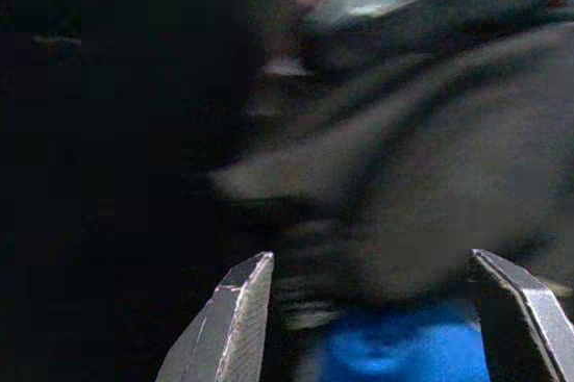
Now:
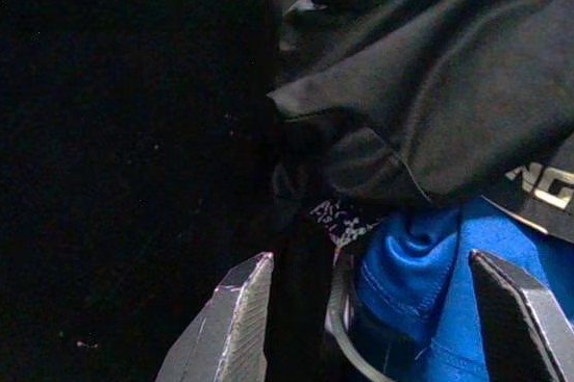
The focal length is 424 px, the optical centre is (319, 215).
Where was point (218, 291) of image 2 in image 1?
on the gripper
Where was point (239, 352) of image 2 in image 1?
on the gripper
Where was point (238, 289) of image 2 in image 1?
on the gripper
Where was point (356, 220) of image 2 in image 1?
moved
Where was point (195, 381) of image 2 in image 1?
on the gripper
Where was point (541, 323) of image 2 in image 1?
on the gripper
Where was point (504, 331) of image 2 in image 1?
on the gripper
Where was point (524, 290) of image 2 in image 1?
on the gripper
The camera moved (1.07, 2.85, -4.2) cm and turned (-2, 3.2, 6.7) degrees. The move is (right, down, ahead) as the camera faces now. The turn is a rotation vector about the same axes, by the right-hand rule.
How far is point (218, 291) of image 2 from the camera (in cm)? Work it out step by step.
Same point in image 1: it moves with the camera, so can't triangulate
Depth ~ 8.9 cm
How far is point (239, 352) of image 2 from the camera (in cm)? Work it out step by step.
Same point in image 1: it moves with the camera, so can't triangulate
Depth ~ 8.0 cm
